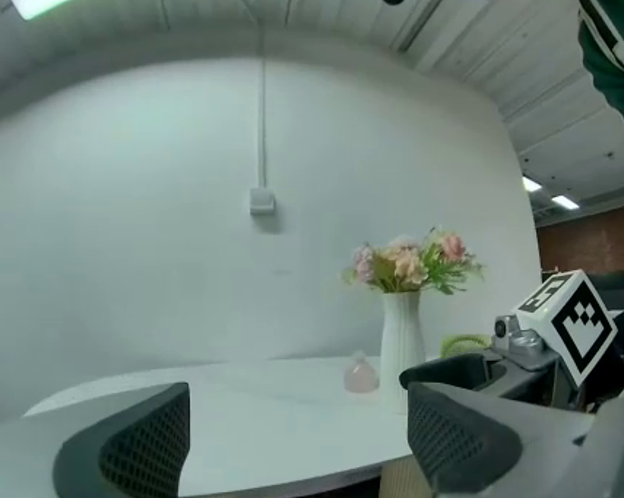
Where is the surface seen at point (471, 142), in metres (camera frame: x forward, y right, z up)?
(1.204, 1.009, 0.704)

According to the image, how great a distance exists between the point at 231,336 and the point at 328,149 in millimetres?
829

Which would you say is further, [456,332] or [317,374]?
[456,332]

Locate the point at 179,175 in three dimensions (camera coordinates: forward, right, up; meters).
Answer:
(0.747, -0.496, 0.289)

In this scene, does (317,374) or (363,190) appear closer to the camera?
(317,374)

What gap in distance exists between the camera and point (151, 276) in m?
0.658

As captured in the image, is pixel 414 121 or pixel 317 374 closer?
pixel 317 374

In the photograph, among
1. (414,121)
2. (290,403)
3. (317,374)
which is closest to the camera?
(290,403)

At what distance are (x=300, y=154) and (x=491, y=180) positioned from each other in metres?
1.220

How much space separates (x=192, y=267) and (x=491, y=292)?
143.8 centimetres

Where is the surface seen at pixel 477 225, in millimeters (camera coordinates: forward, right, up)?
(1059, 893, 148)

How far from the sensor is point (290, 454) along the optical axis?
0.240m

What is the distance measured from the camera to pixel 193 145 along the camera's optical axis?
0.783m

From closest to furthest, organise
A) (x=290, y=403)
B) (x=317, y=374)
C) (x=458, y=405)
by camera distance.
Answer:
(x=458, y=405), (x=290, y=403), (x=317, y=374)

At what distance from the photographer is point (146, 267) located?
65.9cm

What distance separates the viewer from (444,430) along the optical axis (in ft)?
0.166

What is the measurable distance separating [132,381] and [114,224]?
570 millimetres

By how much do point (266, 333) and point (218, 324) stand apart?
17.0 centimetres

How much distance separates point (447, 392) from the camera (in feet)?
0.208

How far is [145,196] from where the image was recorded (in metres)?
0.703

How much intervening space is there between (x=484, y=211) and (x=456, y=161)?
320 mm

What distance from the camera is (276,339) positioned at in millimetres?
718

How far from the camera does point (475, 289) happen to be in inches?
38.41
